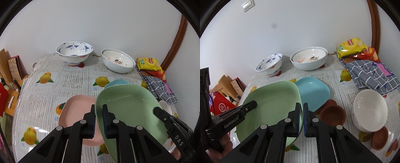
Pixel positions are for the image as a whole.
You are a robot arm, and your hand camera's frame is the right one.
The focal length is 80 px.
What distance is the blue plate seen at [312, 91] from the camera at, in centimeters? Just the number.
28.0
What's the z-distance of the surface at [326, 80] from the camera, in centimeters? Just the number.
30.7
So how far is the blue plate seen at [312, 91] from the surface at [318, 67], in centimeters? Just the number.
13.0
